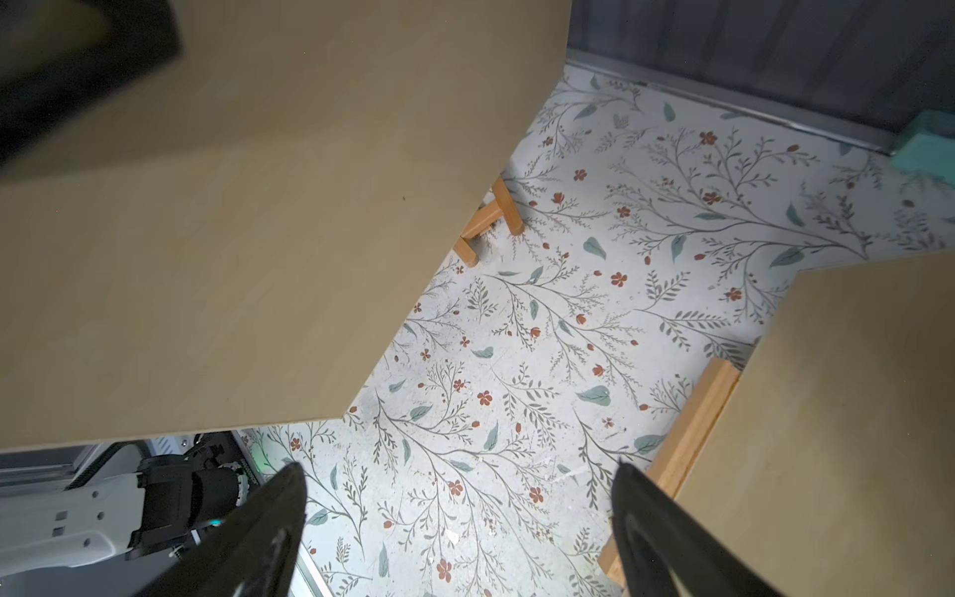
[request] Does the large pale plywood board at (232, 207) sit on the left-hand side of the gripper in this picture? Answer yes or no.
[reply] yes
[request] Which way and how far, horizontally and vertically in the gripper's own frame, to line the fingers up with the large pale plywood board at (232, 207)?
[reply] Go 9.6 centimetres to the left and 5.6 centimetres up.
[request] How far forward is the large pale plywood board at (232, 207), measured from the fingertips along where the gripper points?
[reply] Something like 7.5 centimetres.
